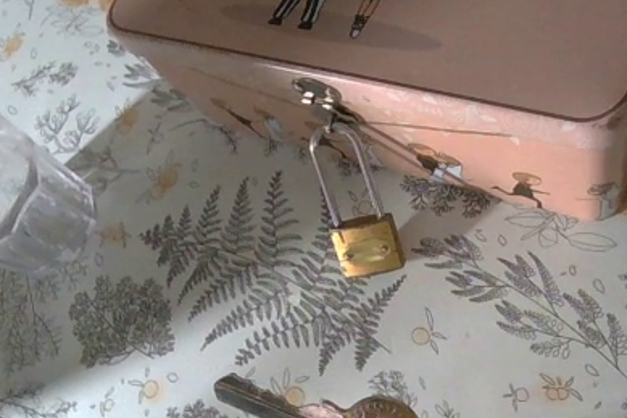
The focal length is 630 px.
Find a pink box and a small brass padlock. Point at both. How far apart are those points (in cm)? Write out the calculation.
Pink box: pixel (485, 23), depth ~ 23.0 cm
Small brass padlock: pixel (368, 247), depth ~ 29.2 cm
Gap in the image plane ~ 9.1 cm
Depth gap = 29.2 - 23.0 = 6.2 cm
Straight-line distance = sqrt(gap in the image plane**2 + depth gap**2) = sqrt(9.1**2 + 6.2**2) = 11.0 cm
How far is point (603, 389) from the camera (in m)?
0.259
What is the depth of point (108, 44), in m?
0.417
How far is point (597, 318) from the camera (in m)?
0.269
